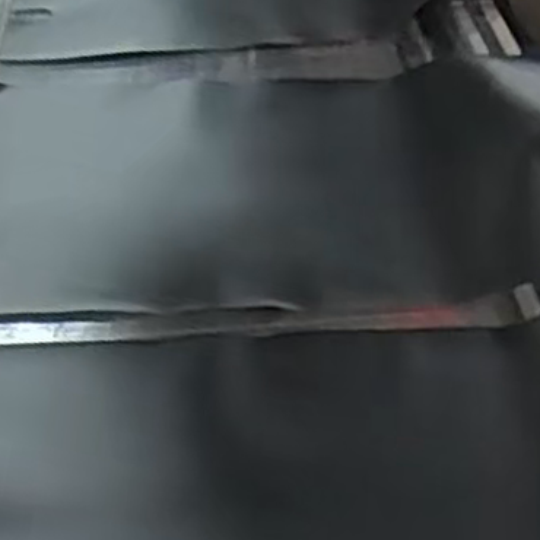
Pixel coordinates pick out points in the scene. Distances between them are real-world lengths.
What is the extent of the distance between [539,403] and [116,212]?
39.2cm

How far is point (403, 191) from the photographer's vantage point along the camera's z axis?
0.899 metres

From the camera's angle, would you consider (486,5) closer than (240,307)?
No

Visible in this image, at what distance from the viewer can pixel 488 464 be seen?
72.8cm

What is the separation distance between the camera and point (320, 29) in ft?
3.759

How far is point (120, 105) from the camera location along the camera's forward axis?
3.347ft

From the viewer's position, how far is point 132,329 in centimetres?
81.3

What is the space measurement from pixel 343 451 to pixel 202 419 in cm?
10.1

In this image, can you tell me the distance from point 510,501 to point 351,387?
5.29 inches

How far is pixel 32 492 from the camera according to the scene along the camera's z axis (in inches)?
27.93

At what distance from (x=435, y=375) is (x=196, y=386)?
0.173 metres

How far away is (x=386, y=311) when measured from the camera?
2.714ft

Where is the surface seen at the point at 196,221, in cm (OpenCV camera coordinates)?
(-6.3, -4.2, 90.6)

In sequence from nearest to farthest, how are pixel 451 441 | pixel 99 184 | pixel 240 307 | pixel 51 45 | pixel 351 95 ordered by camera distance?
pixel 451 441 < pixel 240 307 < pixel 99 184 < pixel 351 95 < pixel 51 45

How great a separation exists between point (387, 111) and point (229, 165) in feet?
0.519

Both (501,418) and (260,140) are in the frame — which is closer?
(501,418)

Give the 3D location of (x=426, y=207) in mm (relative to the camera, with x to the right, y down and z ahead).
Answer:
(132, -52, 881)

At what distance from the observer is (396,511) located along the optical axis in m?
0.726

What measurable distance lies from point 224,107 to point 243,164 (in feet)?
0.323

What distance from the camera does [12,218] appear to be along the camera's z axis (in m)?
0.909

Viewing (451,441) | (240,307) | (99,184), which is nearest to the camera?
(451,441)

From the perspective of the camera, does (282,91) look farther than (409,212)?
Yes

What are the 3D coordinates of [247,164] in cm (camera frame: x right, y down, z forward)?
(-2.0, -9.6, 95.4)
